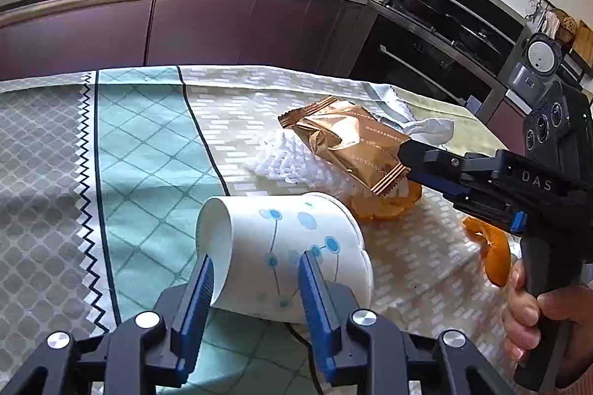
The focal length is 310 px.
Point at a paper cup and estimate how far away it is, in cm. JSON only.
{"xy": [256, 240], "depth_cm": 12.5}
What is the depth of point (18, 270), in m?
0.122
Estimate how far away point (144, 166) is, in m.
0.202
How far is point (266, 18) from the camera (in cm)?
83.6
